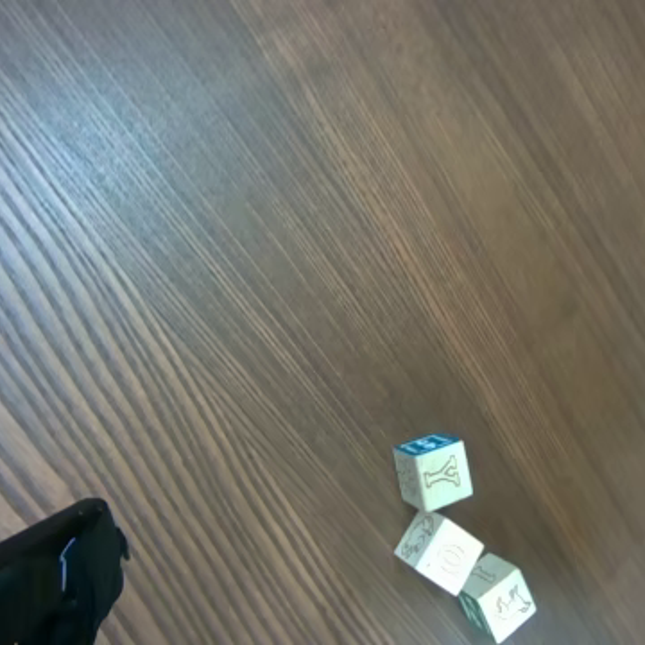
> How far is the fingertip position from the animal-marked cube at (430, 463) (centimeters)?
The animal-marked cube at (430, 463) is located 20.7 centimeters from the end effector's fingertips.
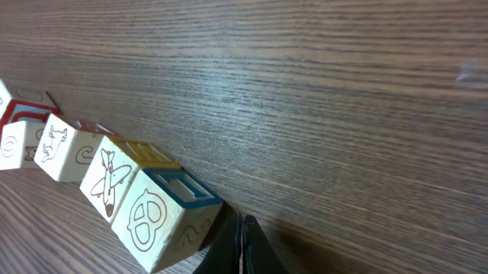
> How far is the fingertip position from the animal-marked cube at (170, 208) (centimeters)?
The animal-marked cube at (170, 208) is located 2.8 centimeters from the end effector's fingertips.
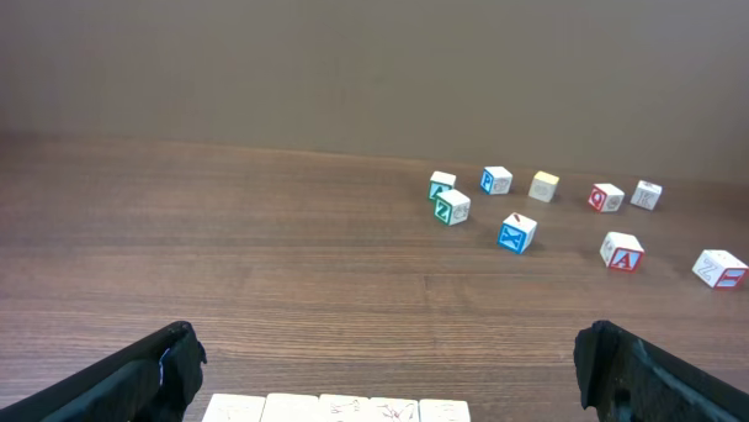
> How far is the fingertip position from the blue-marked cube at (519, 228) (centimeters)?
The blue-marked cube at (519, 228) is located 36.1 centimeters from the end effector's fingertips.
